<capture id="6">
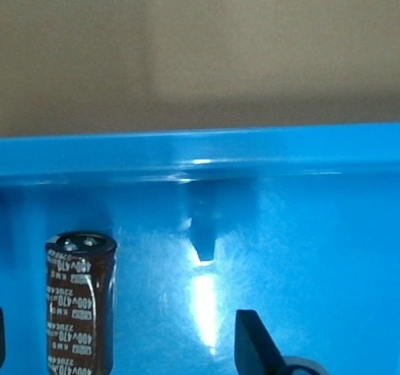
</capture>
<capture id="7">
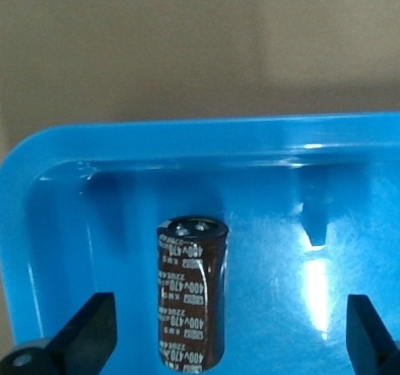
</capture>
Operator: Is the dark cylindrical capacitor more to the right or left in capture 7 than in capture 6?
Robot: right
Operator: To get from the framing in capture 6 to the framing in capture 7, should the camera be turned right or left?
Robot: left
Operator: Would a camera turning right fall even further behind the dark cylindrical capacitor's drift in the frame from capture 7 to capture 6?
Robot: yes
